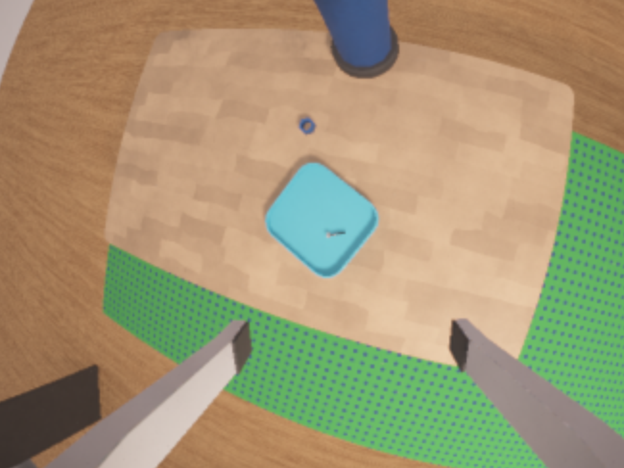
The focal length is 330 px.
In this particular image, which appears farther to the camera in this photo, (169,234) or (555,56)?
(555,56)

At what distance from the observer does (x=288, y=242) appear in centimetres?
42.5

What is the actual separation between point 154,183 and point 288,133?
0.24m

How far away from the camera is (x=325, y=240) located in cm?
41.1

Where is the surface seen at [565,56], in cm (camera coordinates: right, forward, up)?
(108.9, 97.2, 76.0)

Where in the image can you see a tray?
(317, 215)

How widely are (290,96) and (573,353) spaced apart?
0.53 metres

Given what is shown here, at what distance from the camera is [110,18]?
1706mm

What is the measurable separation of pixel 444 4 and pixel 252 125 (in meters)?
1.27

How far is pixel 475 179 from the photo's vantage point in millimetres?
358

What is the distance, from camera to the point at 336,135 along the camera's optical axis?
404 mm

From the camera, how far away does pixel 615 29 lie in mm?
859

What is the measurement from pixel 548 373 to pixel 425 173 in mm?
324

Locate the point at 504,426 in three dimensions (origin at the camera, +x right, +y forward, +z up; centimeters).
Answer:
(26.1, 35.6, -28.1)

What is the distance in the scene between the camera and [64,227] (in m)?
1.84

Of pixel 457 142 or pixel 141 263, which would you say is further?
pixel 141 263

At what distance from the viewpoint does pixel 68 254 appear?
183.2 cm
